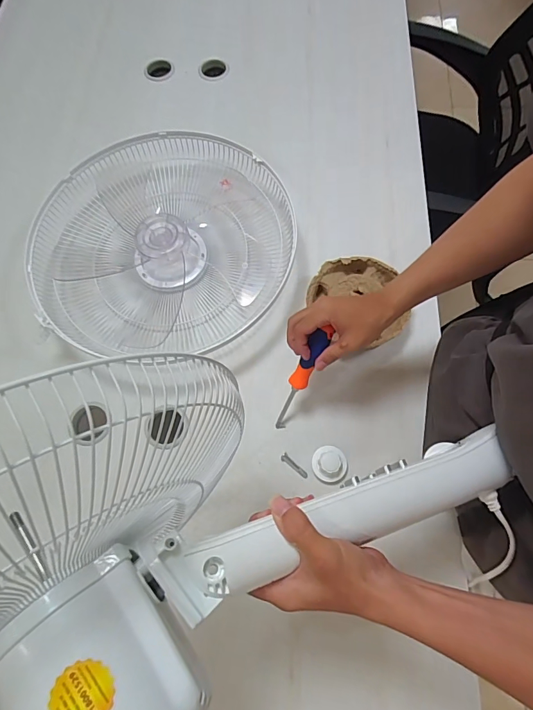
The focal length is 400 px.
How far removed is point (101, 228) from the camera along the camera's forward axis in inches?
29.12

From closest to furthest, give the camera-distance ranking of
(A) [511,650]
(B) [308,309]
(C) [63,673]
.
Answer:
(C) [63,673] → (A) [511,650] → (B) [308,309]

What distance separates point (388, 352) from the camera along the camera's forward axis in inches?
26.16

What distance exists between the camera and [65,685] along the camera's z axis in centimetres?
24.9

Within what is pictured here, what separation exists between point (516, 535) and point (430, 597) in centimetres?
16.4

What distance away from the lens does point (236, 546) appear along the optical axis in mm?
320

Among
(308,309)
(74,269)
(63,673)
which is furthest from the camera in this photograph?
(74,269)

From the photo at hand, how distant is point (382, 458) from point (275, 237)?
0.410m

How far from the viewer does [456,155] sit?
1158 millimetres

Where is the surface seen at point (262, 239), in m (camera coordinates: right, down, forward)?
(-0.008, -0.207, 0.717)

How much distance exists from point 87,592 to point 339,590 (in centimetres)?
18.7

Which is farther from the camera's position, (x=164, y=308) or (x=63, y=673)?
(x=164, y=308)

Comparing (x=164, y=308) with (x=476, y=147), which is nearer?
(x=164, y=308)

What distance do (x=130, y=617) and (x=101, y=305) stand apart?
0.513 metres

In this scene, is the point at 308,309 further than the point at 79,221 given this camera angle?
No

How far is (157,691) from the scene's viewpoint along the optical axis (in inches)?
10.34

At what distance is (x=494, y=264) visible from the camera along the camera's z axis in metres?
0.447

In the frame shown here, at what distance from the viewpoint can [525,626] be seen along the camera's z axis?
0.297m

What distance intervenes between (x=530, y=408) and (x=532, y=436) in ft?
0.084

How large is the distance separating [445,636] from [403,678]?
31.8cm

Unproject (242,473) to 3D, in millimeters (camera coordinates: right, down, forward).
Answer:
(-36, 176, 593)

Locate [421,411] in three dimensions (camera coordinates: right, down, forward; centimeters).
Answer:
(23.8, 8.6, 61.3)

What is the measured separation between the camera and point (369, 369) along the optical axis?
648 mm
